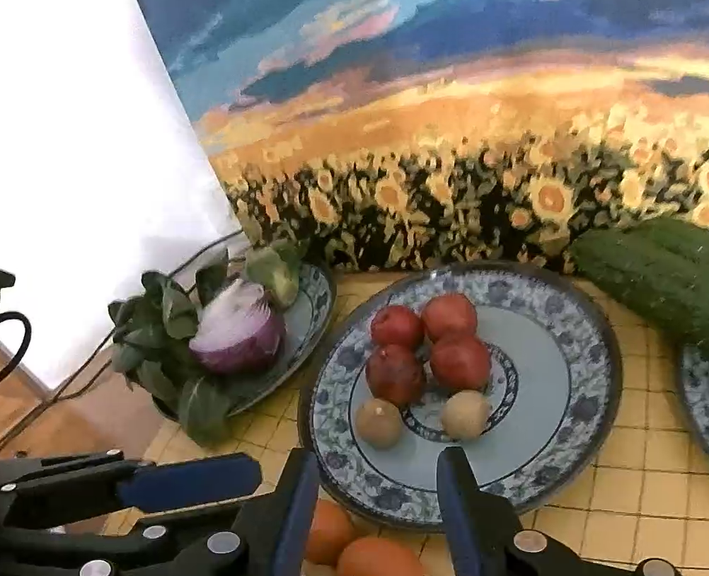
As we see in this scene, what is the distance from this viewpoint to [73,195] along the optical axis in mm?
394

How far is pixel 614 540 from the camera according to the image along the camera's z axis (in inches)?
5.30

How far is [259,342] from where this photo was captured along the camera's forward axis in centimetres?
26.4

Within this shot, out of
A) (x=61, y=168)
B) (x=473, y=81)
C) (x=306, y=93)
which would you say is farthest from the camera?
(x=61, y=168)

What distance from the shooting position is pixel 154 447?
0.981 feet

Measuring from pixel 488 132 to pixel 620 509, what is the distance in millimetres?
214

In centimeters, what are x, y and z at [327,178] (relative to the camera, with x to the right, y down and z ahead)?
(-2.0, -8.3, 32.1)

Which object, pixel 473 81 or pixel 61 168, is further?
pixel 61 168

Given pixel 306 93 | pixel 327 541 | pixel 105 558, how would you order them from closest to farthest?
pixel 105 558, pixel 327 541, pixel 306 93

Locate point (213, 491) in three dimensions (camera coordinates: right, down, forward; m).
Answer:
(-0.059, 0.081, 0.156)

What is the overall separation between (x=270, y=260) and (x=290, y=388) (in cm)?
10.5

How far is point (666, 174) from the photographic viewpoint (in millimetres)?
194

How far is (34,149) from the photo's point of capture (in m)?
0.352

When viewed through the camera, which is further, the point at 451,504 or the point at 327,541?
the point at 327,541

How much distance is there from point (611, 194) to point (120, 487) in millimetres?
290

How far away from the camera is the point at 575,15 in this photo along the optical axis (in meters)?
0.171

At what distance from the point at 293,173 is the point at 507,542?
1.014ft

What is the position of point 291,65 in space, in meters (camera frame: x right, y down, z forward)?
(-0.044, -0.155, 0.271)

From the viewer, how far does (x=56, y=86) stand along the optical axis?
0.331 meters

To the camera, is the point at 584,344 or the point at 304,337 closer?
the point at 584,344

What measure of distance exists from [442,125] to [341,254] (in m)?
0.147

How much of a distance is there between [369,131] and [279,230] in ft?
0.451

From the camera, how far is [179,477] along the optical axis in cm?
15.0
